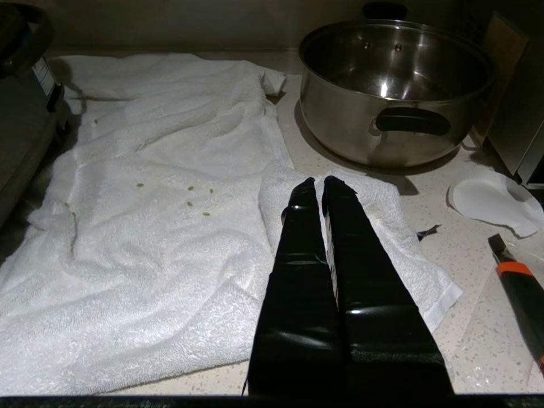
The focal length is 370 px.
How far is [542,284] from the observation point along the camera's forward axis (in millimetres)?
340

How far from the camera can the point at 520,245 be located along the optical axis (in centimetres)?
37.5

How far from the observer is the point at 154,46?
2.215 feet

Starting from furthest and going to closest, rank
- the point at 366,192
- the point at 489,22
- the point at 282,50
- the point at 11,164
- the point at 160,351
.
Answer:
1. the point at 282,50
2. the point at 489,22
3. the point at 11,164
4. the point at 366,192
5. the point at 160,351

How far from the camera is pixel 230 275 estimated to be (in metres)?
0.35

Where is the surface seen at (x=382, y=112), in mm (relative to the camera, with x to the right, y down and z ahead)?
(111, -91, 361)

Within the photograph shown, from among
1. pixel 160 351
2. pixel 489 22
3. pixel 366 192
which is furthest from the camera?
pixel 489 22

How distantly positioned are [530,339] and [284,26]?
57.7 cm

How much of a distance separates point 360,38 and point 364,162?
22.2cm

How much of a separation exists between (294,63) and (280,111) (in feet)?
0.46

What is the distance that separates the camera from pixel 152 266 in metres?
0.36

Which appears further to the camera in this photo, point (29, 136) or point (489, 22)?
point (489, 22)

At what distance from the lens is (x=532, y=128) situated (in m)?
0.39

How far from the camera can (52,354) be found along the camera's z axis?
0.30 meters

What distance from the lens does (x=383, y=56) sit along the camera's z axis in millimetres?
563

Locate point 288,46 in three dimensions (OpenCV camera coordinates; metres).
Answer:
(0.030, -0.283, 0.664)

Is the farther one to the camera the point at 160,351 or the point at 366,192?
the point at 366,192

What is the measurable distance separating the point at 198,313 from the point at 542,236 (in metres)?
0.37

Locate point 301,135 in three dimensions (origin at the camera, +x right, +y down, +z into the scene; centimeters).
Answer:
(4.4, -9.8, 53.3)

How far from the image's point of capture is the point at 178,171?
461 millimetres

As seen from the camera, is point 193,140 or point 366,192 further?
point 193,140

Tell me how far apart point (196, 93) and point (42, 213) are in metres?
0.28

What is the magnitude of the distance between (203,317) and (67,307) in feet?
0.40
